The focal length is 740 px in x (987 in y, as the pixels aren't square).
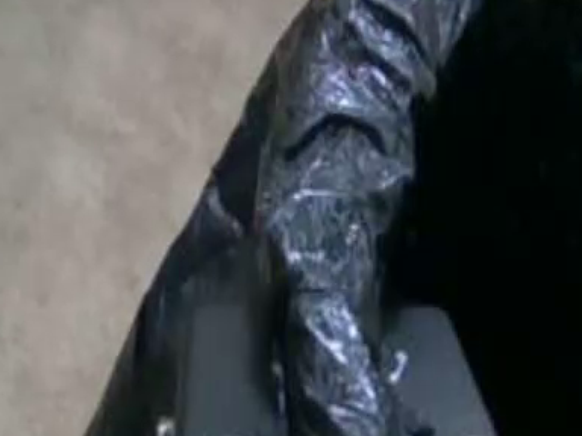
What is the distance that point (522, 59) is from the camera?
18.6cm

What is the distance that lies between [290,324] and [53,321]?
58.0 centimetres

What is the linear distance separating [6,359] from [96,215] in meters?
0.193

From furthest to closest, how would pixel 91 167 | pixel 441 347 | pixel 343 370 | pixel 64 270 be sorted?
pixel 91 167, pixel 64 270, pixel 441 347, pixel 343 370

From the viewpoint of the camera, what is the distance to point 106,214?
0.768 meters

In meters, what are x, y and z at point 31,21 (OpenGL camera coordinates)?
(-0.331, 0.187, -0.941)

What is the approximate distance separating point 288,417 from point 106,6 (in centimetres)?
101.8

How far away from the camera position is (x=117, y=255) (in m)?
0.733

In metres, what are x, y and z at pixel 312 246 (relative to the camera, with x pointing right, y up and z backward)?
(0.003, -0.003, -0.109)

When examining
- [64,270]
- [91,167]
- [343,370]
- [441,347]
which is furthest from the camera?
[91,167]

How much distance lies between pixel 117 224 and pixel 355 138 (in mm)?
671

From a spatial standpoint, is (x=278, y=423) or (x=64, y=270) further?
(x=64, y=270)

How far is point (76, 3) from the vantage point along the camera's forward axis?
3.346ft

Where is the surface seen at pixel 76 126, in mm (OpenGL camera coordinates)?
(-245, 78, -843)

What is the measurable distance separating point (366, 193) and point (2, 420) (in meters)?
0.513

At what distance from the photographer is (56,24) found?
3.161 feet

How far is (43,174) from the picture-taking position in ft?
2.499

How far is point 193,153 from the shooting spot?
912mm

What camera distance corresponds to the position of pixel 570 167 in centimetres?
21.3

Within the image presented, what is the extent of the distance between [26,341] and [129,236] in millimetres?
172

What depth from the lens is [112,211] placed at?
0.777 metres

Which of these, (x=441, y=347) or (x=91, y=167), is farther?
(x=91, y=167)

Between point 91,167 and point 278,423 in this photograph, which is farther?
point 91,167
